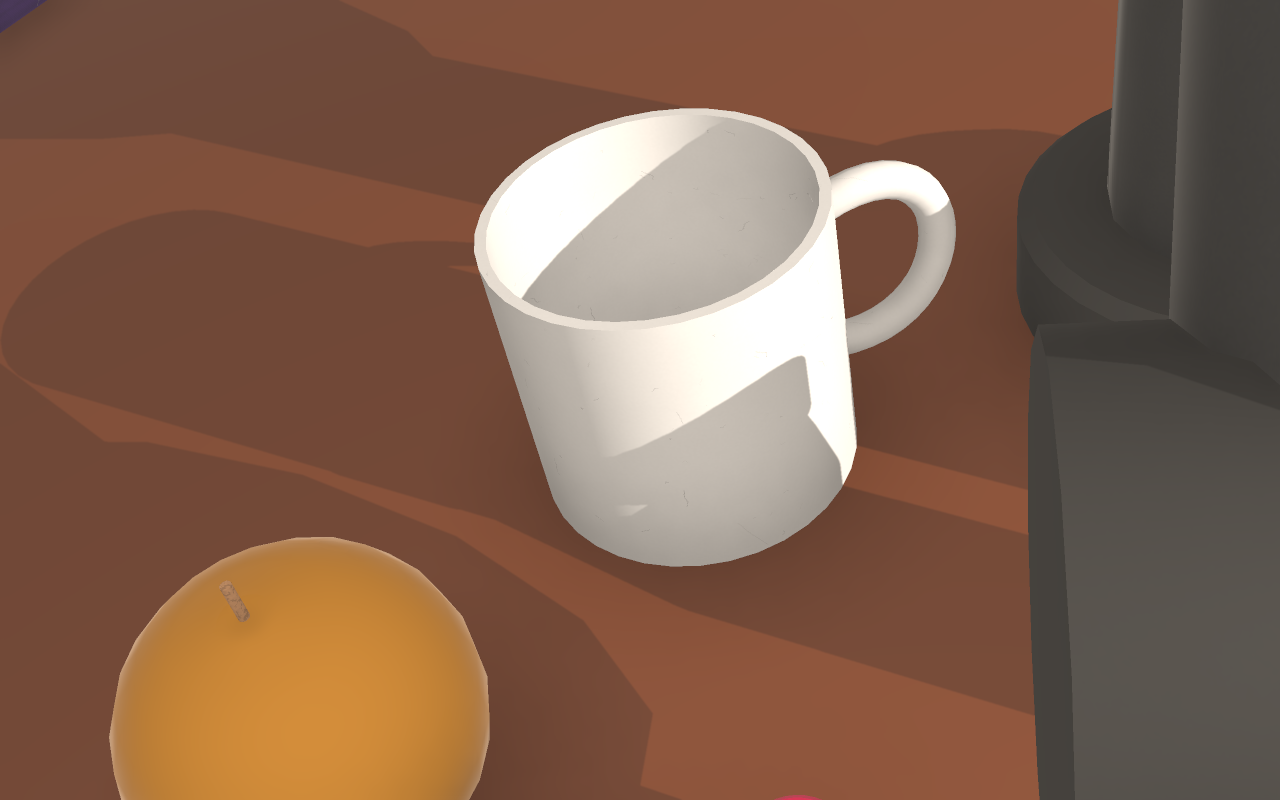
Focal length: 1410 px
Q: How far into the scene is the mug located at (719,380), counting from the camera? In centimetres, please. Return JSON.
A: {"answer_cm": 32.9}
Q: Check whether the distance from the camera to the surface at (289,303) is below 29 centimeters. Return JSON.
A: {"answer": false}
Q: Guess how far the surface at (789,235) is from the lens. In centimetres, please. Return JSON.
A: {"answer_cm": 38.4}
Q: How much more depth does the surface at (48,395) have than the surface at (624,209)? In centimetres, please. Return JSON.
A: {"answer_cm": 7.9}
Q: What's the distance from my viewpoint to the surface at (62,242)? In centimetres, please. Return JSON.
A: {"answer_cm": 54.2}
Q: Say the depth of the surface at (900,195). In centimetres, please. Return JSON.
A: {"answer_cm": 36.4}
Q: Along the viewing direction, how far away is the surface at (717,472)? In centimetres, please. Return JSON.
A: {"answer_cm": 34.9}
